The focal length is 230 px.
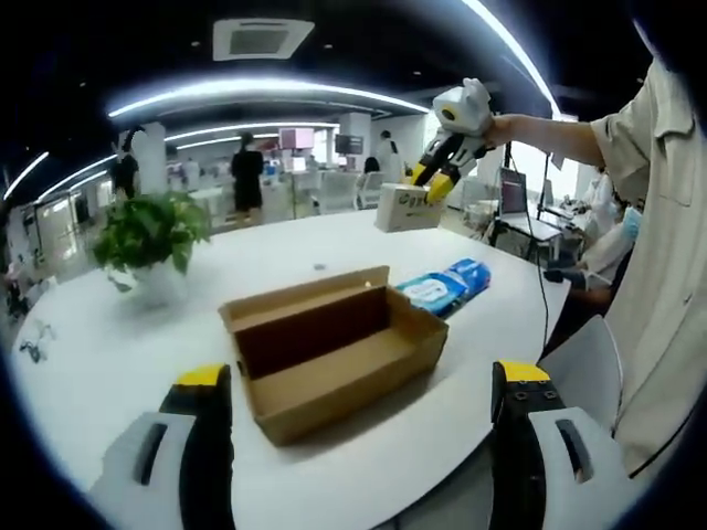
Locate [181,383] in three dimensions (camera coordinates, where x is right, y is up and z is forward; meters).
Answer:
(-0.074, -0.049, 0.064)

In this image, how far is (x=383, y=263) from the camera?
0.73 meters

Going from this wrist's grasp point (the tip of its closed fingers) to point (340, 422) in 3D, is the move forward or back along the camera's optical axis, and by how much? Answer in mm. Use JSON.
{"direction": "forward", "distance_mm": 139}

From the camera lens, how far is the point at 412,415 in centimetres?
27.3

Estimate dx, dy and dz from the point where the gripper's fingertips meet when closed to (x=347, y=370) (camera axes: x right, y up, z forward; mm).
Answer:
(-22, -124, 226)

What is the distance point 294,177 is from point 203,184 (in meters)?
2.76

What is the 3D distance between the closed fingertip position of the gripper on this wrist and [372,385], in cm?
17.7

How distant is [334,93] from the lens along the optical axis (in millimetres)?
4261

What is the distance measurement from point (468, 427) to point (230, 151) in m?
6.42

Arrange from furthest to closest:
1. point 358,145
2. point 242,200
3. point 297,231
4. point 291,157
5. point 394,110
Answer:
point 394,110 > point 358,145 > point 291,157 > point 242,200 > point 297,231

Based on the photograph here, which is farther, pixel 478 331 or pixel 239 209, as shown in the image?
pixel 239 209

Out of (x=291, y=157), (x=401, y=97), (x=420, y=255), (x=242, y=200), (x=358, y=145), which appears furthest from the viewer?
(x=401, y=97)

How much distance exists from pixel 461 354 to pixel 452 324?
0.304ft

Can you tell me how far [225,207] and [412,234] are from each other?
266.6cm

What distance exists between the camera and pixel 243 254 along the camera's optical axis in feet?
2.51

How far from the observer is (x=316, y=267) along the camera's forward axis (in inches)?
27.14

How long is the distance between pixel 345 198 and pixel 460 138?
8.563 feet

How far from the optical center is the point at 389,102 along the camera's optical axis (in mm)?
4798

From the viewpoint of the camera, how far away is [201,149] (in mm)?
4236

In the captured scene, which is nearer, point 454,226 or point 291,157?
point 291,157

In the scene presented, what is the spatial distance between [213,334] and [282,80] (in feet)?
14.63

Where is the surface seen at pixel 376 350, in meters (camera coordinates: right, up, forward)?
(0.025, -0.156, 0.394)

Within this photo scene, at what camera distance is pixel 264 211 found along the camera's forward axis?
9.489 ft

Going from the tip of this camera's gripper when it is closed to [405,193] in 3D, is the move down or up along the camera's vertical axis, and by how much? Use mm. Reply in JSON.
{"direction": "up", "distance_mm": 142}

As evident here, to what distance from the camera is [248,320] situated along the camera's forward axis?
1.387ft

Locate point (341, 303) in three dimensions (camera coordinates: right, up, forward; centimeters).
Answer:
(-3.5, -6.8, 39.0)
